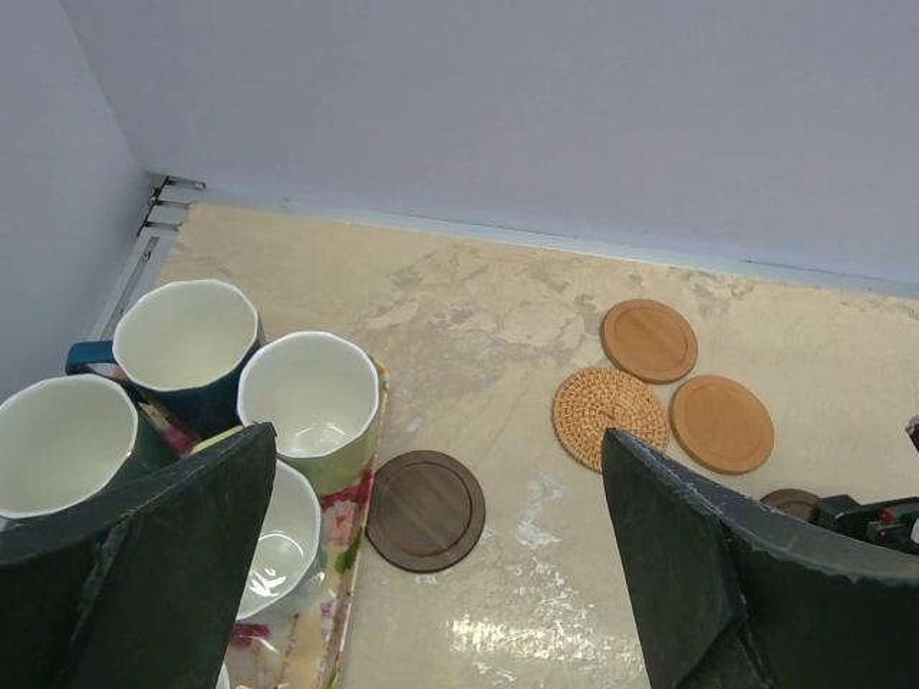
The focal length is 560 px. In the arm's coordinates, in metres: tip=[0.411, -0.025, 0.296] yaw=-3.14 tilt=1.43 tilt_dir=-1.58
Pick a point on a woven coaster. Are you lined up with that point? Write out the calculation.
Woven coaster: pixel (600, 398)
Going straight down, the gripper lands at: (415, 610)
Error right in the image ~ 0.149 m
Error up in the image ~ 0.167 m
Image right, in the arm's axes = (cos(yaw), sin(yaw)) = (cos(-3.14), sin(-3.14)) = (-1.000, -0.002)
Image up, in the arm's axes = (-sin(yaw), cos(yaw)) = (0.002, -1.000)
Move = error right * image right + error up * image up = 0.149 * (-1.000, -0.002) + 0.167 * (0.002, -1.000) = (-0.149, -0.167) m
Goal = tip + move = (0.411, -0.025) + (-0.149, -0.167) = (0.262, -0.192) m
Distance to move = sqrt((-0.149)**2 + (-0.167)**2) = 0.224 m
Lined up (within 0.02 m)? 0.224 >= 0.02, so no
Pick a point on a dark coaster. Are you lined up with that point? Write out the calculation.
Dark coaster: pixel (425, 523)
Going straight down, the gripper lands at: (415, 610)
Error right in the image ~ 0.005 m
Error up in the image ~ 0.058 m
Image right, in the arm's axes = (cos(yaw), sin(yaw)) = (cos(-3.14), sin(-3.14)) = (-1.000, -0.002)
Image up, in the arm's axes = (-sin(yaw), cos(yaw)) = (0.002, -1.000)
Move = error right * image right + error up * image up = 0.005 * (-1.000, -0.002) + 0.058 * (0.002, -1.000) = (-0.005, -0.058) m
Goal = tip + move = (0.411, -0.025) + (-0.005, -0.058) = (0.406, -0.083) m
Distance to move = sqrt((-0.005)**2 + (-0.058)**2) = 0.058 m
Lined up (within 0.02 m)? 0.058 >= 0.02, so no
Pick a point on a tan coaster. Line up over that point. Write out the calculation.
Tan coaster: pixel (649, 340)
Going straight down, the gripper lands at: (415, 610)
Error right in the image ~ 0.203 m
Error up in the image ~ 0.229 m
Image right, in the arm's axes = (cos(yaw), sin(yaw)) = (cos(-3.14), sin(-3.14)) = (-1.000, -0.002)
Image up, in the arm's axes = (-sin(yaw), cos(yaw)) = (0.002, -1.000)
Move = error right * image right + error up * image up = 0.203 * (-1.000, -0.002) + 0.229 * (0.002, -1.000) = (-0.203, -0.229) m
Goal = tip + move = (0.411, -0.025) + (-0.203, -0.229) = (0.208, -0.254) m
Distance to move = sqrt((-0.203)**2 + (-0.229)**2) = 0.306 m
Lined up already (within 0.02 m)? 0.306 >= 0.02, so no
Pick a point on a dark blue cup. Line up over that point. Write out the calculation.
Dark blue cup: pixel (183, 343)
Going straight down, the gripper lands at: (415, 610)
Error right in the image ~ -0.163 m
Error up in the image ~ 0.146 m
Image right, in the arm's axes = (cos(yaw), sin(yaw)) = (cos(-3.14), sin(-3.14)) = (-1.000, -0.002)
Image up, in the arm's axes = (-sin(yaw), cos(yaw)) = (0.002, -1.000)
Move = error right * image right + error up * image up = -0.163 * (-1.000, -0.002) + 0.146 * (0.002, -1.000) = (0.163, -0.146) m
Goal = tip + move = (0.411, -0.025) + (0.163, -0.146) = (0.574, -0.171) m
Distance to move = sqrt(0.163**2 + (-0.146)**2) = 0.219 m
Lined up already (within 0.02 m)? 0.219 >= 0.02, so no
